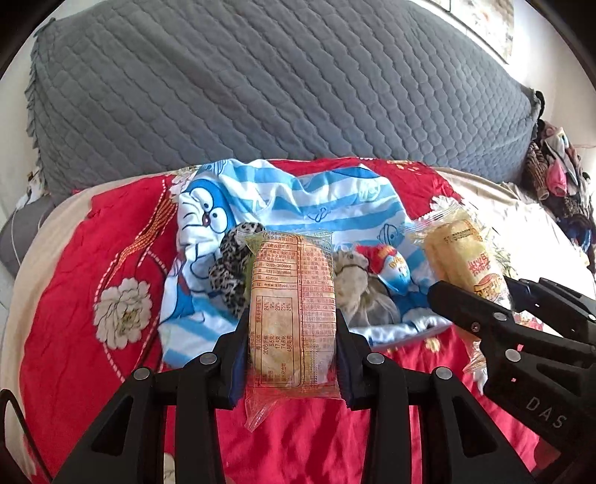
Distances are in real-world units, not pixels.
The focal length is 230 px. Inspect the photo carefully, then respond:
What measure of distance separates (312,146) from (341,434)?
0.56 m

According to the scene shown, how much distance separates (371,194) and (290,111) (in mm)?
310

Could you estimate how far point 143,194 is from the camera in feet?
1.13

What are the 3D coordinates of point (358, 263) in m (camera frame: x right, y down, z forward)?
(0.065, 0.009, 0.230)

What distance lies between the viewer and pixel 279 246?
114mm

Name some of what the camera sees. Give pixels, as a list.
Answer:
- red floral bedspread [75, 268]
- clear-wrapped orange rice-cake packet [292, 317]

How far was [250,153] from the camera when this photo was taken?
19.72 inches

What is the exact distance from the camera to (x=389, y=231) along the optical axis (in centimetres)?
30.8

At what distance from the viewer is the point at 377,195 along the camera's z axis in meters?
0.31

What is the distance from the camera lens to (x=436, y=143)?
574 mm

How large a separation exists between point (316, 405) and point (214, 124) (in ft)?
1.77

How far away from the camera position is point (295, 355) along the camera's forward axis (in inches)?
3.43

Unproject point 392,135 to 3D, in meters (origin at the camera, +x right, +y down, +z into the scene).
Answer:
(0.274, -0.336, 0.542)

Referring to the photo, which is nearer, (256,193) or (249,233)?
(249,233)

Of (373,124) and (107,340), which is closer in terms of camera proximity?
(107,340)

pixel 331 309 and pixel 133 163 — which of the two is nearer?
pixel 331 309

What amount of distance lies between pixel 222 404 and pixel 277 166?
429mm

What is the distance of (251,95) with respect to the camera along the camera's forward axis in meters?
0.41
